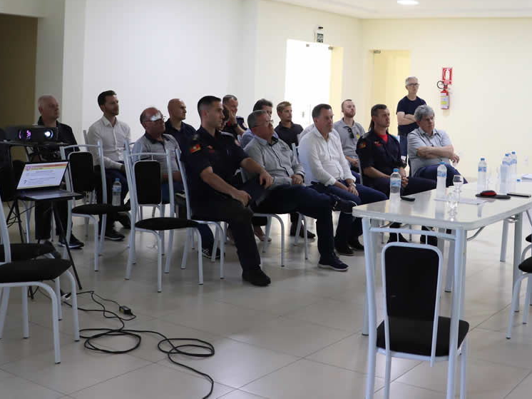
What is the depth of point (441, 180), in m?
4.406
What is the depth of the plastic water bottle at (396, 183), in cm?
486.3
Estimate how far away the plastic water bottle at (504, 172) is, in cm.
487.5
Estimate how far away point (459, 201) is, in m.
4.332
